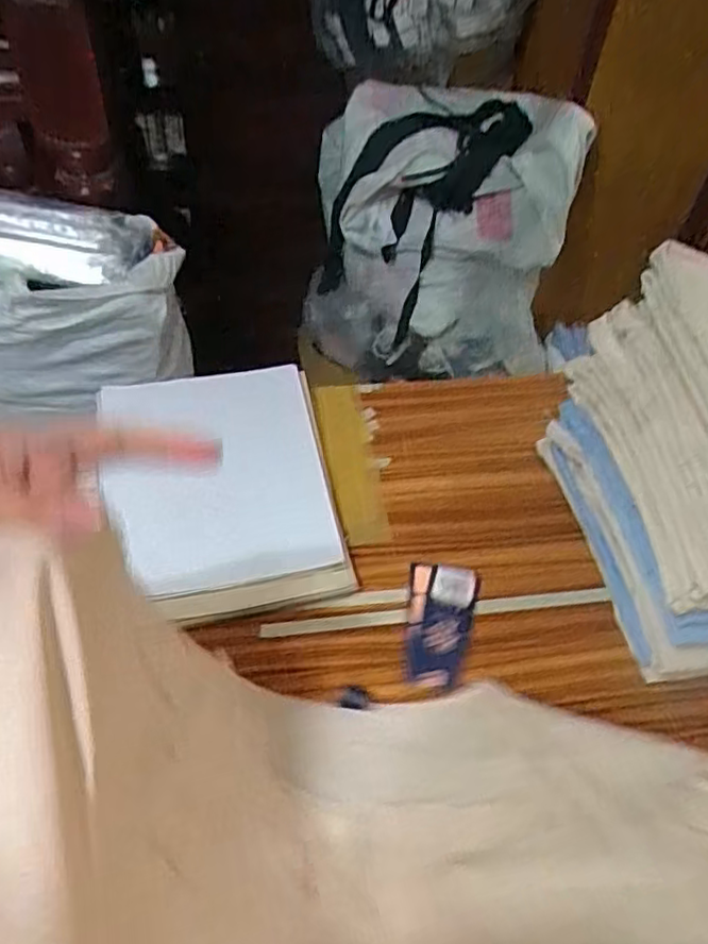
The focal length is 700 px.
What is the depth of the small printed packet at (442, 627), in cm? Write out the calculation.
Edge pixels: (446, 565), (435, 691)
Real span ≈ 10.9 cm
Apparent span = √((446 − 435)² + (691 − 565)²) = 126 px
Depth = focal length × real span / apparent span = 700 × 10.9 / 126 = 60.6 cm
